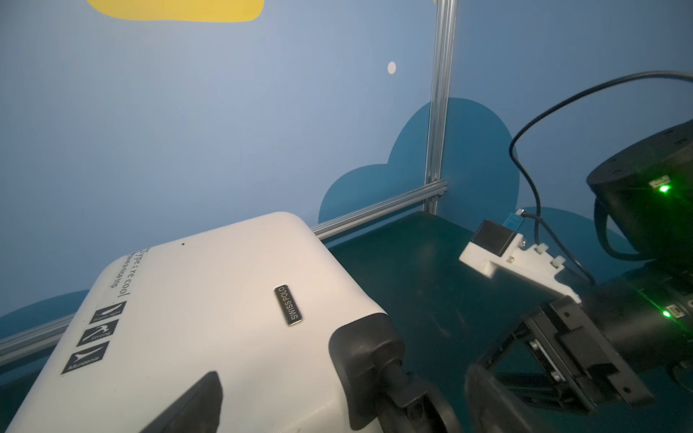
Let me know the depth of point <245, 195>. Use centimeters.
52.7 centimeters.

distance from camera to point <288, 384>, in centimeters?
16.6 centimeters.

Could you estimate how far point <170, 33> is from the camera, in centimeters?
37.7 centimeters.

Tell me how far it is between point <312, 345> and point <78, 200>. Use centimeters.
48.7 centimeters.

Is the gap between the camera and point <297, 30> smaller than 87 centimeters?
Yes.

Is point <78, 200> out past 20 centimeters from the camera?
Yes.

